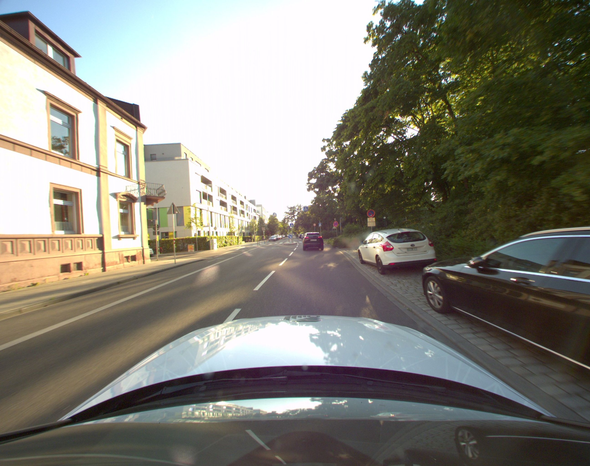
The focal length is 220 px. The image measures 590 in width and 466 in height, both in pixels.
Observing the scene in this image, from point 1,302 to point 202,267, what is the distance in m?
6.41

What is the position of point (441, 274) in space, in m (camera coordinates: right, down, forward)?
(2.42, 0.71, 3.75)

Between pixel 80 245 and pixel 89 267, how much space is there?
1.12 metres

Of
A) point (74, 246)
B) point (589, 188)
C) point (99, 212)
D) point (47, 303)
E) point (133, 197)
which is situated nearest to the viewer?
point (589, 188)

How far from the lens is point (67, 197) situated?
10.6 metres

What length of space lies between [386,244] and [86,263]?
44.7ft

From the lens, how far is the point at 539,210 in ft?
16.2

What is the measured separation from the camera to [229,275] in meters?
8.52

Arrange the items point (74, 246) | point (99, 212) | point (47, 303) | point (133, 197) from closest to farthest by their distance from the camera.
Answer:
point (47, 303), point (74, 246), point (99, 212), point (133, 197)

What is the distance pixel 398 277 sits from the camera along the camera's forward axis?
6658 mm

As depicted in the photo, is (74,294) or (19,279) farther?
(19,279)

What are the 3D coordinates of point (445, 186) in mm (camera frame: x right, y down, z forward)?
(8531, -2621, 12882)

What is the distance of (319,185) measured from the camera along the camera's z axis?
22633 mm

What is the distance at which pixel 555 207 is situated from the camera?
463 cm

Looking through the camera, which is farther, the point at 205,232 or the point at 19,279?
the point at 205,232

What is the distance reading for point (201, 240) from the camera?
1154 inches

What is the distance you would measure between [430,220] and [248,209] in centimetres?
7317

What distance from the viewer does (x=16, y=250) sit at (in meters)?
8.11

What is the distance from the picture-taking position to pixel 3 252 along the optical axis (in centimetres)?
773

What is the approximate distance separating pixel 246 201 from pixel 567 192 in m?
76.9

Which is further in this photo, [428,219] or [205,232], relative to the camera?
[205,232]

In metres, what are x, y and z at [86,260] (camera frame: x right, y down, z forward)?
(-10.27, 1.36, 10.67)

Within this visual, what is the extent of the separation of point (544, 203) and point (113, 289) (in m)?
12.3
